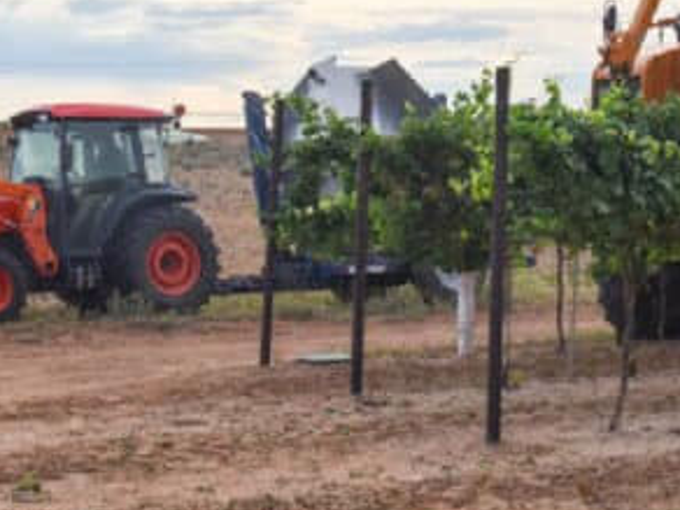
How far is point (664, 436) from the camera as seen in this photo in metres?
12.7

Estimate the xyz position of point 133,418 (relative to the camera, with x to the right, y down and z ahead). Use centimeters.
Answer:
(-146, 116, 1410)

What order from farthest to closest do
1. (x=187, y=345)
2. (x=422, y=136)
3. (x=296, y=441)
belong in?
(x=187, y=345)
(x=422, y=136)
(x=296, y=441)

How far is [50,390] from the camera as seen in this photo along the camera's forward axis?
15786 mm

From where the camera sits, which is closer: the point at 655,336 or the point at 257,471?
the point at 257,471

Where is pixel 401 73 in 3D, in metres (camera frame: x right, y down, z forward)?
(0.69, -2.06, 21.87)

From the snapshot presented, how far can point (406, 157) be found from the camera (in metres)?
16.0

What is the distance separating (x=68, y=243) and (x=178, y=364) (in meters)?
3.36

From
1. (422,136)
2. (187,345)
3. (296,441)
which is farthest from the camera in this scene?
(187,345)

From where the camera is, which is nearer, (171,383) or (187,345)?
(171,383)

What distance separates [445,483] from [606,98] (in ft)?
13.0

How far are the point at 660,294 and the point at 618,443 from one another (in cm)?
554

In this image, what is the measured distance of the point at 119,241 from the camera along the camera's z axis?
20680 millimetres

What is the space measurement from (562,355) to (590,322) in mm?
5295

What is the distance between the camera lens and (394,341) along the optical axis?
64.7 feet

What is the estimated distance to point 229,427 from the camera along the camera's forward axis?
44.3ft

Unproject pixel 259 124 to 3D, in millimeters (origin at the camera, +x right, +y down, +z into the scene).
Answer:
(-871, -1425, 21254)

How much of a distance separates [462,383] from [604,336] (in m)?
4.38

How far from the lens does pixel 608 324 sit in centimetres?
2046

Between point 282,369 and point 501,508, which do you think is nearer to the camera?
point 501,508

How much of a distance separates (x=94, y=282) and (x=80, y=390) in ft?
16.9

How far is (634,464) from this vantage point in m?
11.6

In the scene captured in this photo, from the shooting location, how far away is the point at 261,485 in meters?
11.2
